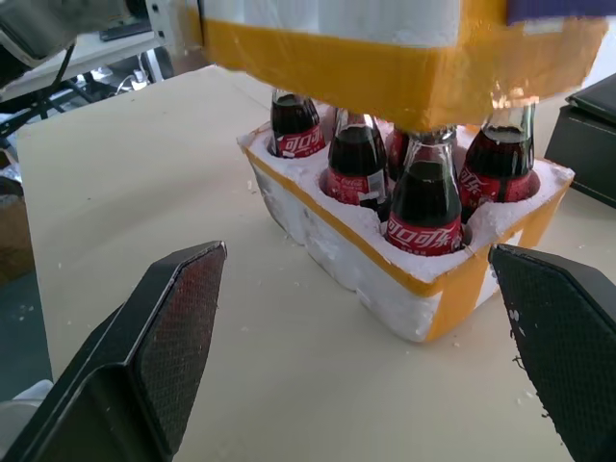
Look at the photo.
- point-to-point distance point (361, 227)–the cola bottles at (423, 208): 51 mm
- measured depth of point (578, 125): 388 mm
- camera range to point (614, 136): 368 mm
